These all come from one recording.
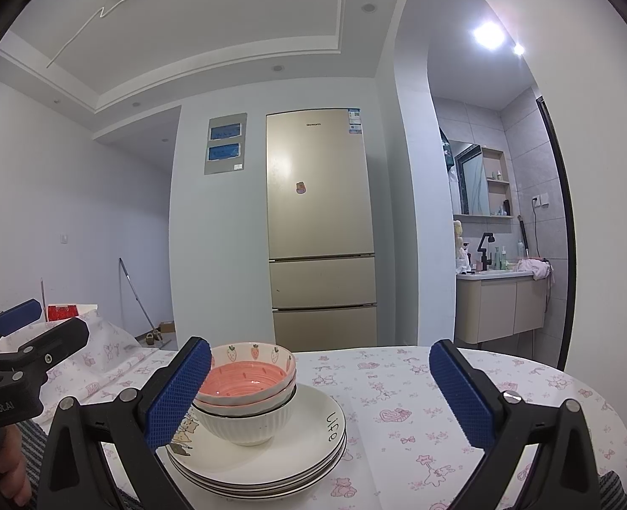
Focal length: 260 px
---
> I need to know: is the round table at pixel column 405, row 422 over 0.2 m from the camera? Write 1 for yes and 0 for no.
1
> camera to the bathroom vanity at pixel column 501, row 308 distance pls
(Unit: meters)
1.29 m, roughly.
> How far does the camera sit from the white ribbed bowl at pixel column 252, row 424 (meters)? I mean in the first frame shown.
0.20 m, roughly.
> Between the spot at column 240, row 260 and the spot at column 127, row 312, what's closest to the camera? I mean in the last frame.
The spot at column 240, row 260 is closer to the camera.
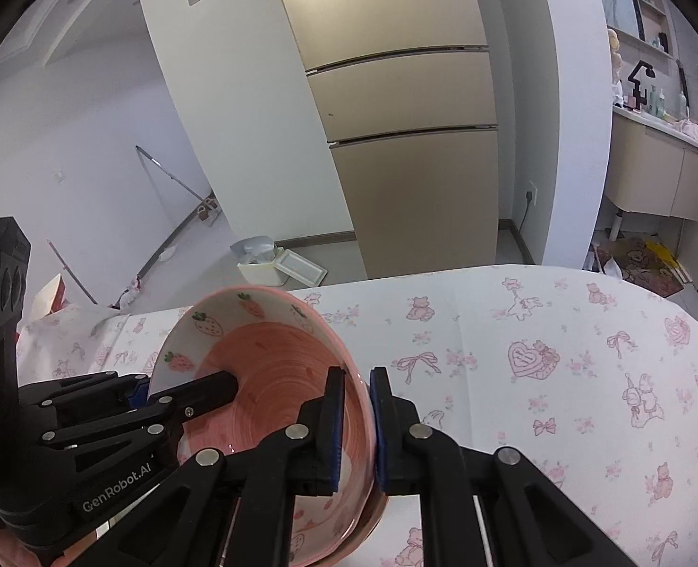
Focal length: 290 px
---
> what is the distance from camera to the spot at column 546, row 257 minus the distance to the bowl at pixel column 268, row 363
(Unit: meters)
About 0.88 m further away.
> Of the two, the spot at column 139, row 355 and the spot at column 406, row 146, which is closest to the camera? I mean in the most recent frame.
The spot at column 139, row 355.
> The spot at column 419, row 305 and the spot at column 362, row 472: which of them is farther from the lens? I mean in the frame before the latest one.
Looks like the spot at column 419, row 305.
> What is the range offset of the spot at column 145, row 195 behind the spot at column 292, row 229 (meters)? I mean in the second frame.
by 0.48 m
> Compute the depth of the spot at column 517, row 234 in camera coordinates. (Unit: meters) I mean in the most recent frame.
That's 1.31 m.
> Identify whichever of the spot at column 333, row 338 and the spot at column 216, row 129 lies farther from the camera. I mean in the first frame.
The spot at column 216, row 129 lies farther out.
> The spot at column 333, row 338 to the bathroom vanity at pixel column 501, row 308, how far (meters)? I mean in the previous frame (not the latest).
The distance is about 1.08 m.
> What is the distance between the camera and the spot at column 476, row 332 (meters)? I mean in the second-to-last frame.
Around 1.31 m.
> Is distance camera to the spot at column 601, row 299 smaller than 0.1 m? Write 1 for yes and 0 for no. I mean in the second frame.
0
